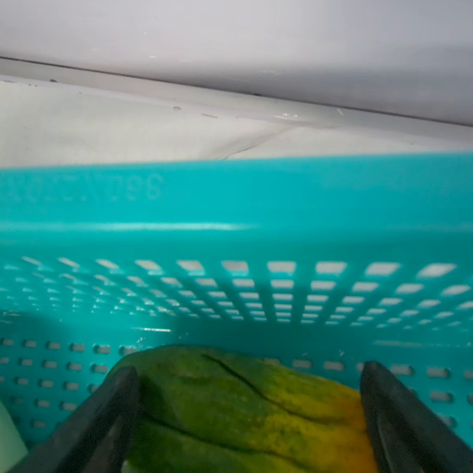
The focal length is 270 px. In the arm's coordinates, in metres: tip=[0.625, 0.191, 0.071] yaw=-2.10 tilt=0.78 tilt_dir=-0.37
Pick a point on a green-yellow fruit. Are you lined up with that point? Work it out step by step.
Green-yellow fruit: at (241, 407)
Going straight down, the gripper lands at: (245, 374)
Gap right in the image ≈ 0.000 m
Gap up in the image ≈ -0.009 m
Image right, in the arm's axes = (cos(yaw), sin(yaw)) = (cos(-2.10), sin(-2.10)) = (-0.505, -0.863)
Image up, in the arm's axes = (-sin(yaw), cos(yaw)) = (0.863, -0.505)
Move = gap right × image right + gap up × image up = 0.000 × (-0.505, -0.863) + (-0.009) × (0.863, -0.505) = (-0.008, 0.005) m
Target = tip + move = (0.625, 0.191) + (-0.008, 0.005) = (0.617, 0.196) m
Distance to move = √((-0.008)² + 0.005²) = 0.009 m
Lined up (within 0.02 m)? 0.009 < 0.02, so yes
